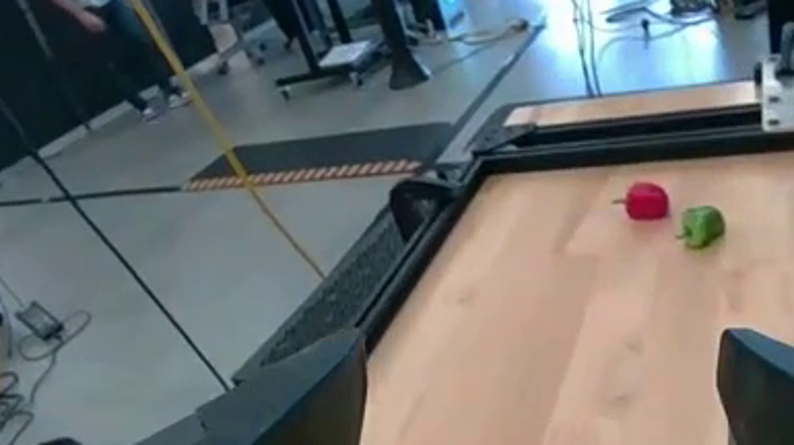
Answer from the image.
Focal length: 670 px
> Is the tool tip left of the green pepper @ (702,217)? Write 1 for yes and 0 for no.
1
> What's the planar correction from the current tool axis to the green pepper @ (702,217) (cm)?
15.6 centimeters to the right; 9.5 centimeters down.
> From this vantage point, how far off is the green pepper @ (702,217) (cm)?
Around 51.8 centimeters.
